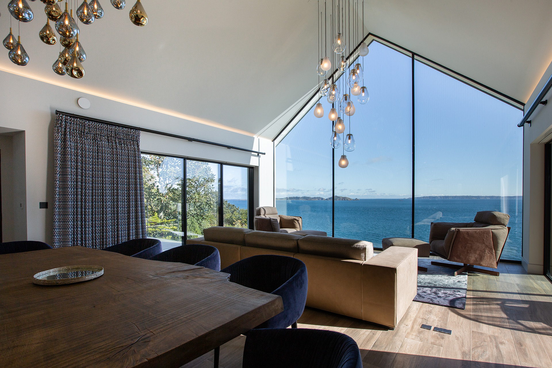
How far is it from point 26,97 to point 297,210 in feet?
18.9

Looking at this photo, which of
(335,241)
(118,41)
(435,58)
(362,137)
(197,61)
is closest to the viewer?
(335,241)

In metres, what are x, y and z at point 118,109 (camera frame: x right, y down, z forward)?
(-2.34, -1.11, 4.25)

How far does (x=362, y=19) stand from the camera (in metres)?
5.46

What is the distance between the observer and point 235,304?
100cm

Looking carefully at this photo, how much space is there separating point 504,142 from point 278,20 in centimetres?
435

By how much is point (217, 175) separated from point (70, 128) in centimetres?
296

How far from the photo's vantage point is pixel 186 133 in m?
5.30

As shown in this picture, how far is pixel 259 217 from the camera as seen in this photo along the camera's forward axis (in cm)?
568

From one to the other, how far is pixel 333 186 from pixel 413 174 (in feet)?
5.83

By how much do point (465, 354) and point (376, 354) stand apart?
63 centimetres

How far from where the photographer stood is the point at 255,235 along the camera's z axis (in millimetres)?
3074

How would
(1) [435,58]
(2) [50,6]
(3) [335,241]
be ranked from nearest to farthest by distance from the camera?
(2) [50,6], (3) [335,241], (1) [435,58]

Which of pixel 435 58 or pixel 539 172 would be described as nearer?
pixel 539 172

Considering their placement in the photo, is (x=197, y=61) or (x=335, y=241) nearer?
(x=335, y=241)

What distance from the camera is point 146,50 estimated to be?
384cm

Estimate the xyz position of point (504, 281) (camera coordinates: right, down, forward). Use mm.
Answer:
(2986, 1278, 3715)

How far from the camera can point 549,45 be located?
3.06 metres

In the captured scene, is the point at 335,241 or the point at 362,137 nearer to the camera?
the point at 335,241

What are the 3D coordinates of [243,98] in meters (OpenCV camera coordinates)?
(-0.65, -1.70, 5.68)

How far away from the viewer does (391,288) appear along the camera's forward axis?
2299 mm

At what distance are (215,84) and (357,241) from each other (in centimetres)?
376

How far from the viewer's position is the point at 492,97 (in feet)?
16.7
